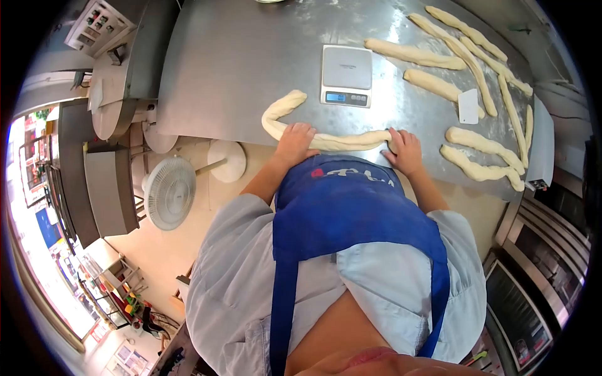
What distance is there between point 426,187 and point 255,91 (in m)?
0.582

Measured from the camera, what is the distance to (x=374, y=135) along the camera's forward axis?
52.4cm

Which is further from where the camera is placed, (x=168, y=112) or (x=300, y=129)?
(x=168, y=112)

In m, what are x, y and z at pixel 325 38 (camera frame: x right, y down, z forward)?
(0.069, -0.456, 0.474)

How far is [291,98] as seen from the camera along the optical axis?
52.3 centimetres

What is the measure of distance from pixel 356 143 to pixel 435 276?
0.436 m

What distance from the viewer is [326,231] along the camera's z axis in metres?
0.202

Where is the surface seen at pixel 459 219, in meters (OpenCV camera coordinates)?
(0.331, 0.073, 0.305)

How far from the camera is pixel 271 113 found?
542 millimetres

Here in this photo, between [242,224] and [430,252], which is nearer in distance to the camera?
[430,252]

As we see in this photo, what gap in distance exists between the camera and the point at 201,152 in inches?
54.66

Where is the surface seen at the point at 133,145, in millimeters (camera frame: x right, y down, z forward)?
(-1923, -450, 1533)

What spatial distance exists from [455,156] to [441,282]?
0.561 m

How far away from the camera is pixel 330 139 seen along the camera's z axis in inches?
21.44

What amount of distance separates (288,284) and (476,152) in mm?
778

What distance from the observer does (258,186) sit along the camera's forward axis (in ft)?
1.458

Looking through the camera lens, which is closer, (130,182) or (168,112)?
(168,112)

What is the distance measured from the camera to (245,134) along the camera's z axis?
1.970 feet

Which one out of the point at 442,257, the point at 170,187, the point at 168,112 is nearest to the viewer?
the point at 442,257

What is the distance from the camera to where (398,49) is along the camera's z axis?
442 millimetres

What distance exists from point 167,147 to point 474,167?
4.945 ft

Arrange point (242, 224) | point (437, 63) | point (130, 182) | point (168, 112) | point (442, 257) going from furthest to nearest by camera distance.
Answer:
point (130, 182)
point (168, 112)
point (437, 63)
point (242, 224)
point (442, 257)

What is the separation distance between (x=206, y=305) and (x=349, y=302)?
158 mm
